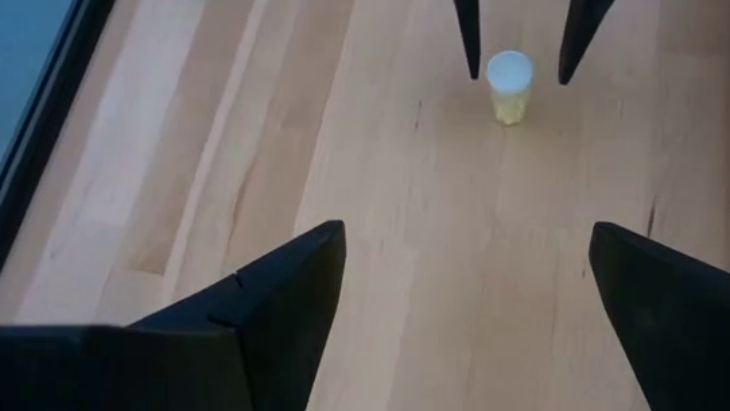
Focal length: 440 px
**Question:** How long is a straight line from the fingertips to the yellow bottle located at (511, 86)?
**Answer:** 162 mm

